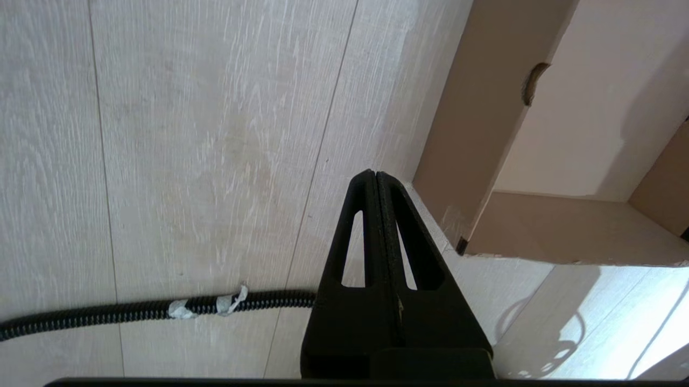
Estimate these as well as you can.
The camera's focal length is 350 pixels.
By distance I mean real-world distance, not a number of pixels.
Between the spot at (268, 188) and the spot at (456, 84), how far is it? 22.8 centimeters.
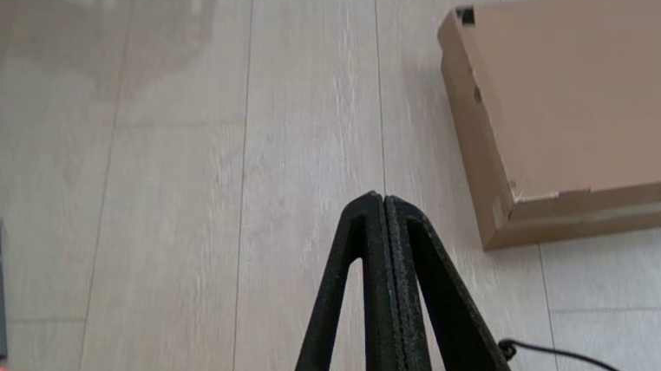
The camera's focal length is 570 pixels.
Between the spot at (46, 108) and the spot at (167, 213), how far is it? 27.8 centimeters.
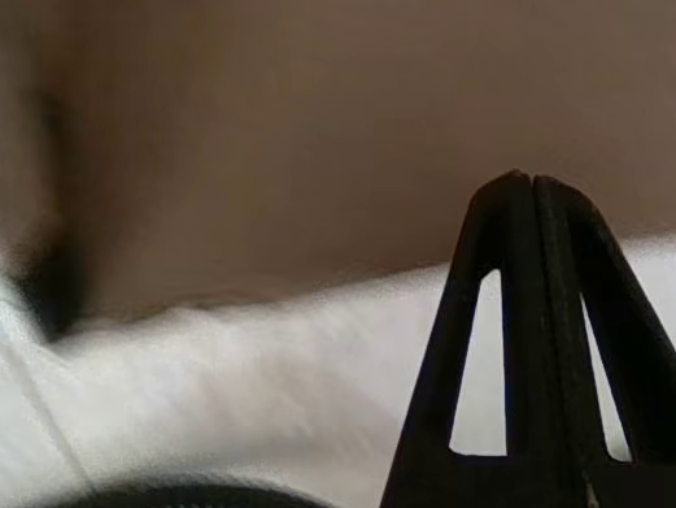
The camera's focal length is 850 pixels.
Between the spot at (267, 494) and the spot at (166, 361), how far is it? 6.8 centimeters.
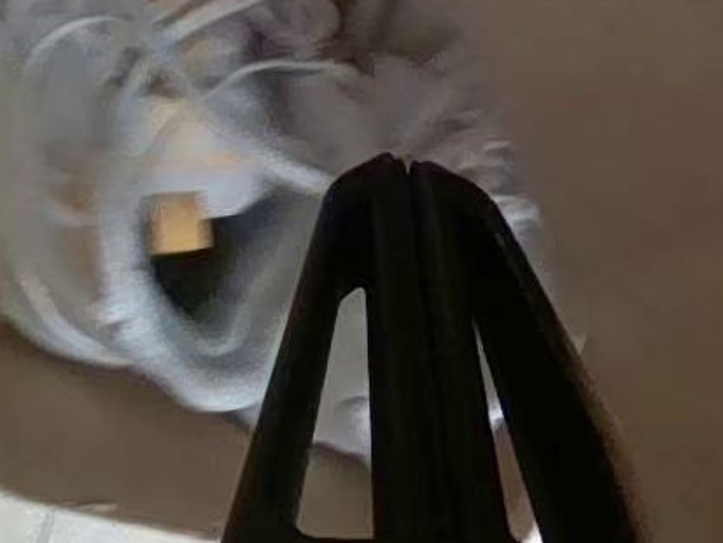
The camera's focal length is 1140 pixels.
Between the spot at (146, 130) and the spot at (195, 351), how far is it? 7.2 centimeters.
